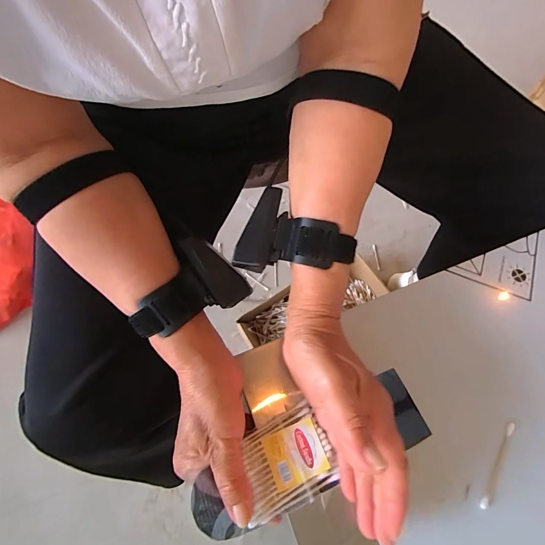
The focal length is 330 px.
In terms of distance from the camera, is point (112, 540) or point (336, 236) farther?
point (112, 540)

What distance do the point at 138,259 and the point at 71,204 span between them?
5.9 cm

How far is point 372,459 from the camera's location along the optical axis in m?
0.193

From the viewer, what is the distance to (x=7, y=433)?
2.341 feet

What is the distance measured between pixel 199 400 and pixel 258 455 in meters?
0.066

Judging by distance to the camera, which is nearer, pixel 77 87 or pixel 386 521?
pixel 77 87

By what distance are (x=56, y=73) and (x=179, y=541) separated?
29.53 inches

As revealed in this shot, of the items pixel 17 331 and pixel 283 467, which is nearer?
pixel 283 467

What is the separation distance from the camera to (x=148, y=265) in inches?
10.18

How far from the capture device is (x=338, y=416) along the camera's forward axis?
0.678ft

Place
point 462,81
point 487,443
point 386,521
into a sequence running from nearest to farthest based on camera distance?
point 386,521 < point 487,443 < point 462,81

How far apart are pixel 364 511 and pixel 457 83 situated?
0.435 metres

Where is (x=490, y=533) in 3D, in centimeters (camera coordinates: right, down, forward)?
(16.3, 19.4, 24.9)

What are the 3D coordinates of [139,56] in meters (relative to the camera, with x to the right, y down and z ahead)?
(-0.074, -0.120, 0.185)

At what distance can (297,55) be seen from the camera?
271 millimetres

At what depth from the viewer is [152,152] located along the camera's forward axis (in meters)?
0.336

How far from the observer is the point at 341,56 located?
228 mm

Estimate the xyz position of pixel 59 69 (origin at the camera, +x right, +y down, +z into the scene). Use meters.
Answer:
(-0.117, -0.111, 0.182)

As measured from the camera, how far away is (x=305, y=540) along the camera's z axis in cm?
25.0

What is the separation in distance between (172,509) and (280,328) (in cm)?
40.6

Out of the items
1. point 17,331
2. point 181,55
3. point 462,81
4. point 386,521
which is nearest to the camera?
point 181,55

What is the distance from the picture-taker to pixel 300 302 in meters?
0.253

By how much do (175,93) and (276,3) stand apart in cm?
7.8
